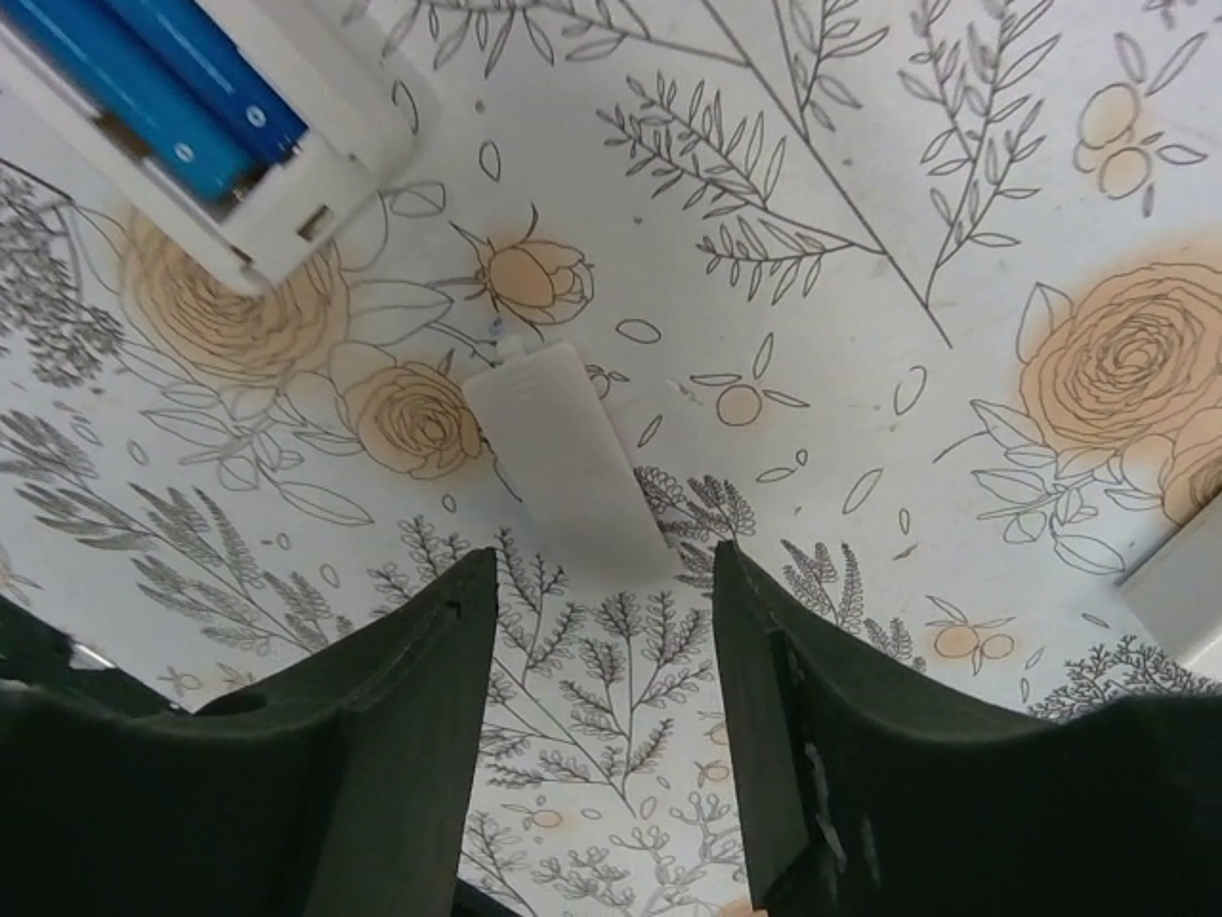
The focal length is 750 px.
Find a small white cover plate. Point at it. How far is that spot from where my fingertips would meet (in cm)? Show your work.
Where the fingertips would meet: pixel (604, 563), depth ≈ 14.9 cm
Small white cover plate: pixel (564, 459), depth ≈ 15.7 cm
Forward = object depth - fingertip depth = 15.7 - 14.9 = 0.8 cm
Right of the fingertips ≈ -0.9 cm
Down from the fingertips ≈ -2.1 cm
Distance = √(forward² + right² + down²) = √(0.8² + (-0.9)² + (-2.1)²) = 2.4 cm
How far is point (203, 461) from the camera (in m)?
0.157
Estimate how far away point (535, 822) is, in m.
0.228
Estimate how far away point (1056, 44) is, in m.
0.115
